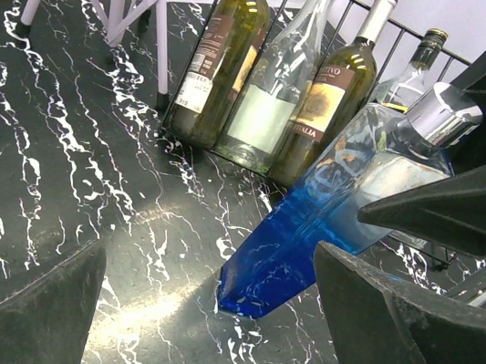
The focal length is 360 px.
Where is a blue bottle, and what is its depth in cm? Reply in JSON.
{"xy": [389, 152], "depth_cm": 21.3}
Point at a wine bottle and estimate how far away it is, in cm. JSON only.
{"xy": [230, 44], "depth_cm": 45.2}
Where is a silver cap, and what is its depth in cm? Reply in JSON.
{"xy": [444, 114], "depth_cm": 19.5}
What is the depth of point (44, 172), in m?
0.432
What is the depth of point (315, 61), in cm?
48.2
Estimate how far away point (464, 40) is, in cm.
69.0
